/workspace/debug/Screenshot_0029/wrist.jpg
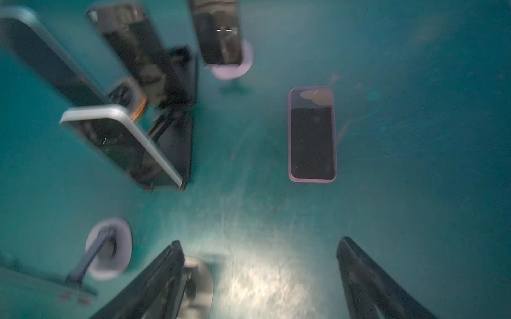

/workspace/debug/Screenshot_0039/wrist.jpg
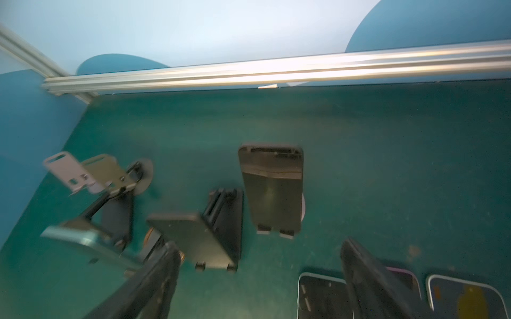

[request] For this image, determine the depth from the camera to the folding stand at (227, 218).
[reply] 12.6 inches
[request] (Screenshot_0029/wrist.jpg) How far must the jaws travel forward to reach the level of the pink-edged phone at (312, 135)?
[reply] 8.2 inches
